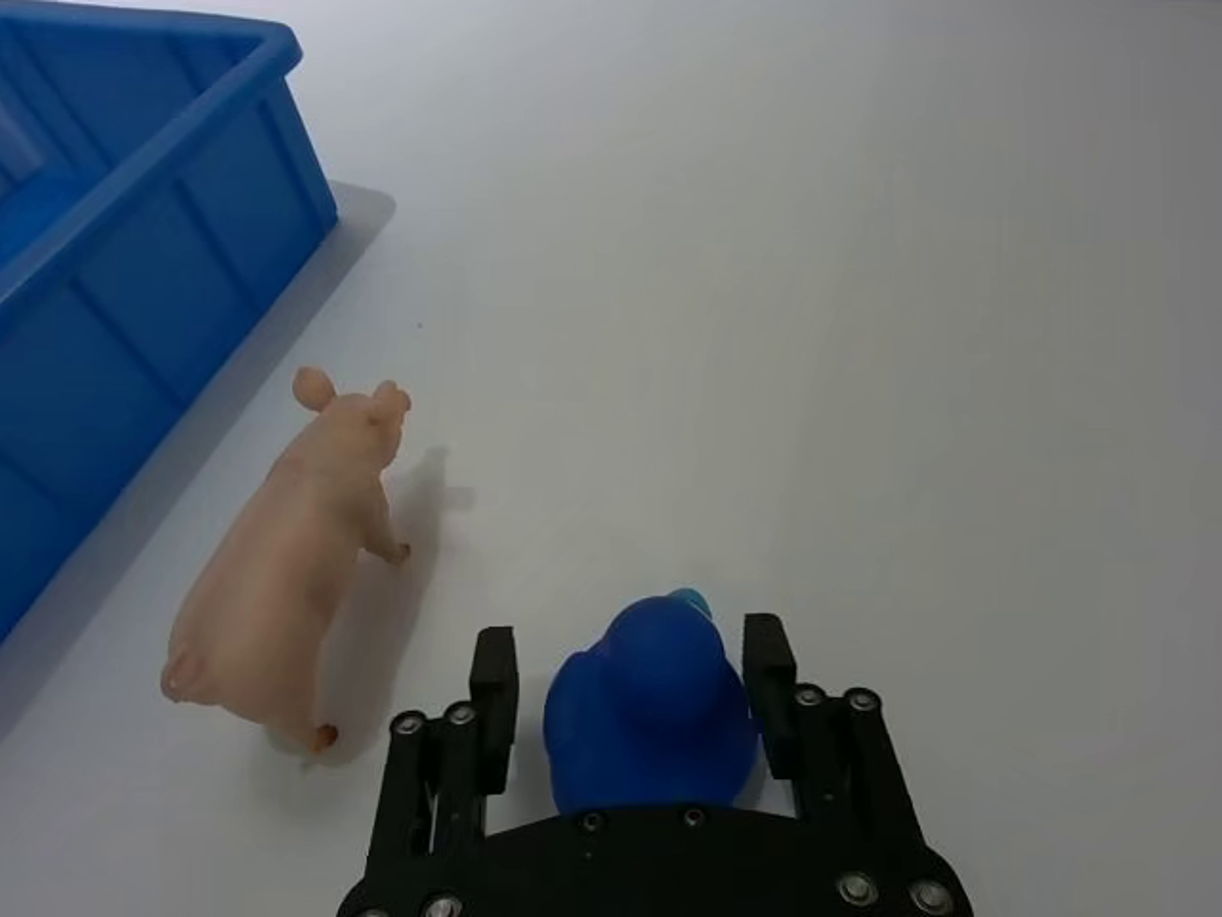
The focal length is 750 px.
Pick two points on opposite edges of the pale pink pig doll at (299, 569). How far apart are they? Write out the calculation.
Real size ≈ 8.4 cm
Edge pixels: (239, 717), (373, 390)
Apparent size = √((373 - 239)² + (717 - 390)²) = 353 px
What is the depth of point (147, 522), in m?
0.23
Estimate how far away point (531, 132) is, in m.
0.34
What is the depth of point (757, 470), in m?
0.22
